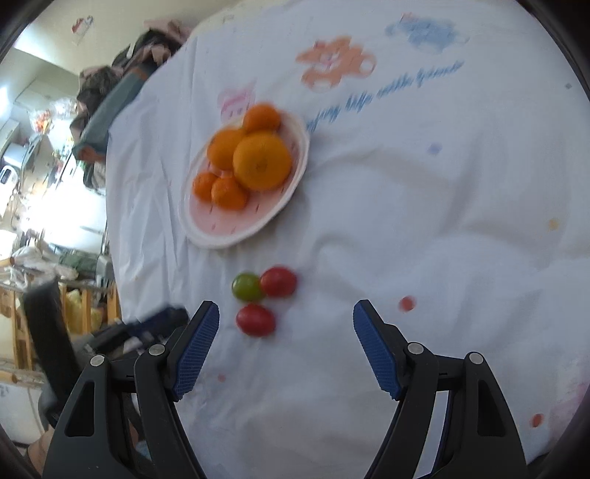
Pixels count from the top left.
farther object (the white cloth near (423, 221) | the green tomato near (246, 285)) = the green tomato
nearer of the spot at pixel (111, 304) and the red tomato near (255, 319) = the red tomato near (255, 319)
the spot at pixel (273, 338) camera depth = 20.2 cm
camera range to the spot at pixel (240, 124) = 28.9 cm
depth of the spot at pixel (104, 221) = 200.9 cm
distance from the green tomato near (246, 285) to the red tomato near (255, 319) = 3.4 cm
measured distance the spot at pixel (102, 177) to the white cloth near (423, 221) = 100.5 cm
